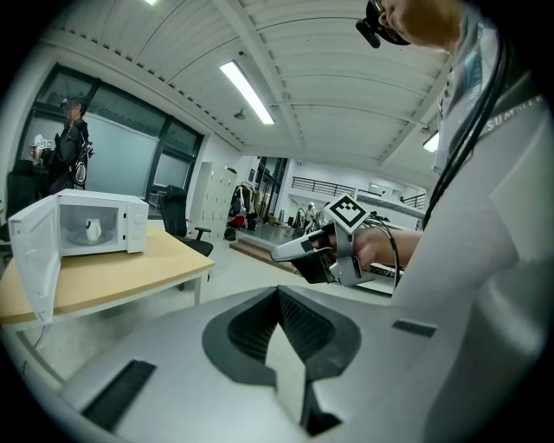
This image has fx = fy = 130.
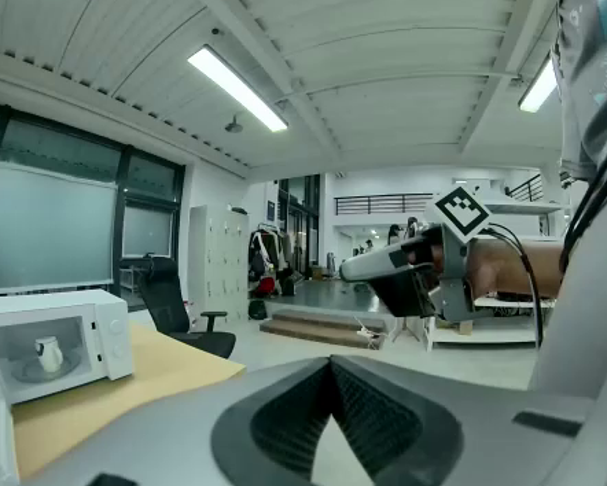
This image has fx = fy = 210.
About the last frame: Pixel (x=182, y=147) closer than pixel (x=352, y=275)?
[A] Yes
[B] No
[B]
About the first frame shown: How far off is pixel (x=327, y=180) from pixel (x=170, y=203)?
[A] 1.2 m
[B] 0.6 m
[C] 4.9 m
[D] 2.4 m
[C]
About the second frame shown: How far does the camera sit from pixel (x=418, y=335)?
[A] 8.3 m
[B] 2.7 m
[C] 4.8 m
[B]
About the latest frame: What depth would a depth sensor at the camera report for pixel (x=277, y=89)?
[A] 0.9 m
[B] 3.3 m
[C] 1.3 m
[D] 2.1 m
[D]
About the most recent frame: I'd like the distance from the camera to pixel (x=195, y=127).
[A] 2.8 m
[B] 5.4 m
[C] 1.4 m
[A]
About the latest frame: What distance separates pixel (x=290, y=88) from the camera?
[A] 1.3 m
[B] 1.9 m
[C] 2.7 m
[B]
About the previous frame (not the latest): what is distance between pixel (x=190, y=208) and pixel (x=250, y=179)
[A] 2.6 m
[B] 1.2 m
[A]
